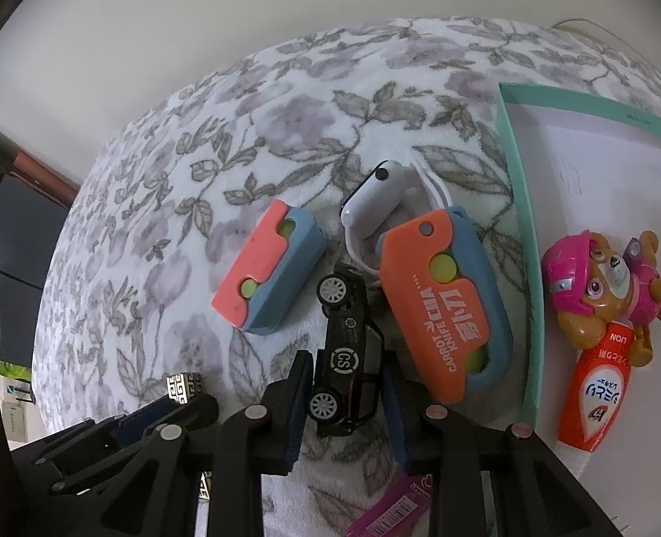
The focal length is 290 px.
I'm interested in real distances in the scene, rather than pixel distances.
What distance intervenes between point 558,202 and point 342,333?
0.420 ft

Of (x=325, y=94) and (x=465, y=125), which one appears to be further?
(x=325, y=94)

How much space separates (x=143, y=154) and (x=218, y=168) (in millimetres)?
232

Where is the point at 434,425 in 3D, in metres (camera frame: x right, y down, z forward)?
(0.029, 0.043, 0.067)

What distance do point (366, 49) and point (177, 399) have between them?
1.086ft

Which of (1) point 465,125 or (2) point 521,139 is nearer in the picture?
(2) point 521,139

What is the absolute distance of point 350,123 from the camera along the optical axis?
18.3 centimetres

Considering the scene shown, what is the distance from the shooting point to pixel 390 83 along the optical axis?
0.186 metres

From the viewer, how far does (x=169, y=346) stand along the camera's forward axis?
0.585ft

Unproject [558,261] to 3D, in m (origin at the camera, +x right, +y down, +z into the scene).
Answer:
(0.081, -0.004, 0.078)

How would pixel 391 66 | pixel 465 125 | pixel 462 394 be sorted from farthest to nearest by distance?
pixel 391 66
pixel 465 125
pixel 462 394

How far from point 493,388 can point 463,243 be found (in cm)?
6.4

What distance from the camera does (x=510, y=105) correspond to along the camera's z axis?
0.125 m

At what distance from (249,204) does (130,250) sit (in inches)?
6.63

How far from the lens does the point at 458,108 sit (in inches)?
6.08

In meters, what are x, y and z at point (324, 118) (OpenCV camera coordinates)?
(-0.006, -0.115, 0.196)

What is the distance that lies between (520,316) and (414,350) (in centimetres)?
5.6

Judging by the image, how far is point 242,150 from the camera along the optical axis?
221mm

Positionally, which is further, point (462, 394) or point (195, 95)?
point (195, 95)

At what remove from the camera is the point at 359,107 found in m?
0.186

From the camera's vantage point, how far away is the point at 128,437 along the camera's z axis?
10.4 centimetres

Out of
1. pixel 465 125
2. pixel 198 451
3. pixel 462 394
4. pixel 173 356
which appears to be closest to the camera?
pixel 198 451

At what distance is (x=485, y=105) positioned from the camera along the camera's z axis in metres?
0.148
